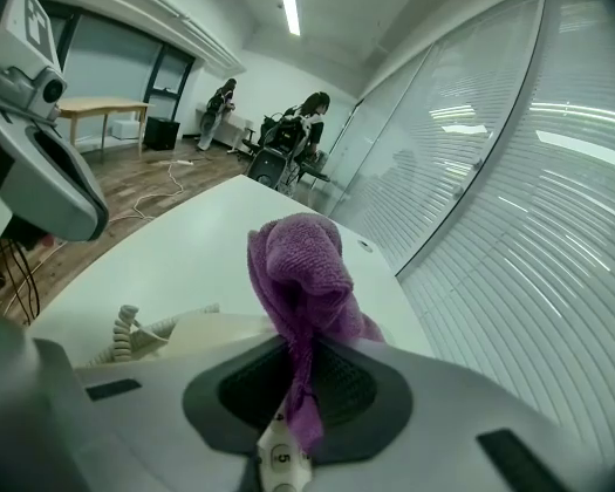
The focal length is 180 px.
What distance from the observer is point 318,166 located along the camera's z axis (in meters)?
2.000

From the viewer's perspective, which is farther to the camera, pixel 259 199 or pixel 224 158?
pixel 224 158

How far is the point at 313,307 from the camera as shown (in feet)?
0.314

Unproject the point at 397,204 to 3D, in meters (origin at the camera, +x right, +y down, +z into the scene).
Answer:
(0.396, -0.180, 0.721)

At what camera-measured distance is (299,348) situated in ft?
0.317

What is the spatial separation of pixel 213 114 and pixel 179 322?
13.867 feet

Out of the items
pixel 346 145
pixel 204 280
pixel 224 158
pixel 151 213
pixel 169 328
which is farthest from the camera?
pixel 224 158

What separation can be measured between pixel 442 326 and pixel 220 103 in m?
4.518

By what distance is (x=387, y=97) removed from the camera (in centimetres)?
146.8

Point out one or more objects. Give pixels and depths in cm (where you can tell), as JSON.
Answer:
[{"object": "purple cloth", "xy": [303, 278], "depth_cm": 9.0}, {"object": "telephone keypad", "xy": [280, 465]}]

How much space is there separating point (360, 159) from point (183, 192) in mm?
1861

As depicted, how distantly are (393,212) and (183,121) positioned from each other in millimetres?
4328

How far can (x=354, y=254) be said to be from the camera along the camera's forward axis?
1.721ft

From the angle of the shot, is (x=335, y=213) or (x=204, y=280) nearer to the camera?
(x=204, y=280)

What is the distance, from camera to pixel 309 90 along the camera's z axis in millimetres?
3120

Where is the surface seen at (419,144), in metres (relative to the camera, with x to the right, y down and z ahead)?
(0.547, -0.483, 0.704)

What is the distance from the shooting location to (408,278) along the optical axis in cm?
53.0

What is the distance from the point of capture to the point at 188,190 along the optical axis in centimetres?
172.9
